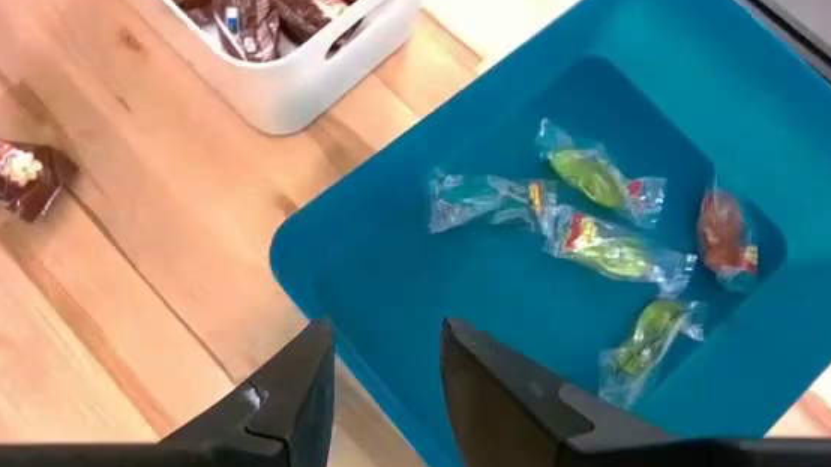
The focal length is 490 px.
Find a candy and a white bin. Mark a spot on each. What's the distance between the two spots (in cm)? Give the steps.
Candy: pixel (581, 161), depth ≈ 26.6 cm
White bin: pixel (284, 90), depth ≈ 22.4 cm
Offset in the image plane ≈ 15.8 cm
Depth offset = 26.6 - 22.4 = 4.2 cm
Total distance = √(offset in the image plane² + depth offset²) = √(15.8² + 4.2²) = 16.3 cm
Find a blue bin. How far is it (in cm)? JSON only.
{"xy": [657, 71], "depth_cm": 27.7}
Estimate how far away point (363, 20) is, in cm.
24.4
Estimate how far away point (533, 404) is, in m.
0.069
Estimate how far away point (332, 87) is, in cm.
26.1
